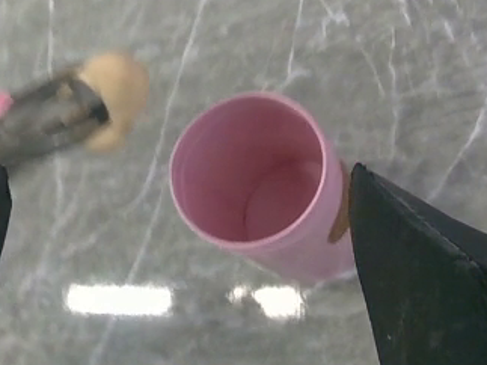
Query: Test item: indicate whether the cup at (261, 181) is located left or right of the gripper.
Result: right
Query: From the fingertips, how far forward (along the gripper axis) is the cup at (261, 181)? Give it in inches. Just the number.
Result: 8.2
